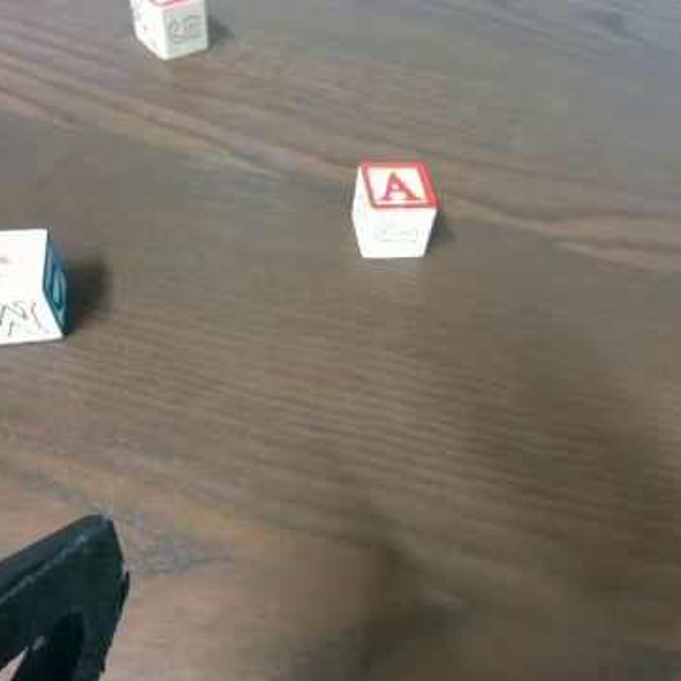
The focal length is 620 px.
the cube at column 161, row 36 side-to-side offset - left: 5 inches
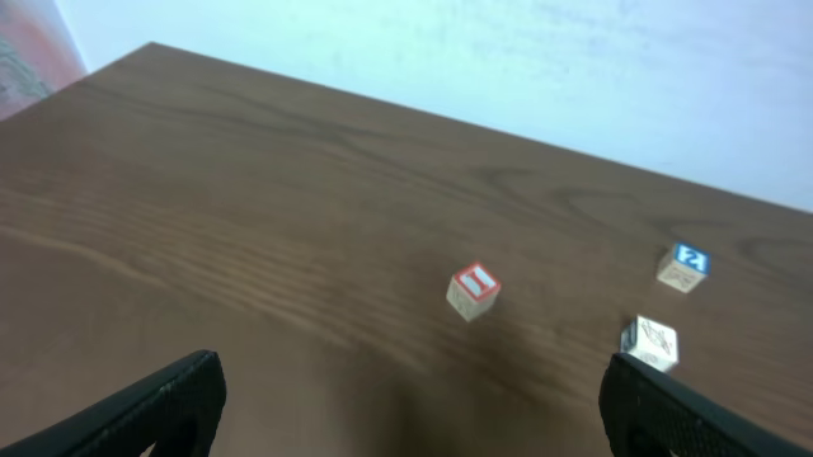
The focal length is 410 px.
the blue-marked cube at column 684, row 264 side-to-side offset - right: 10 inches
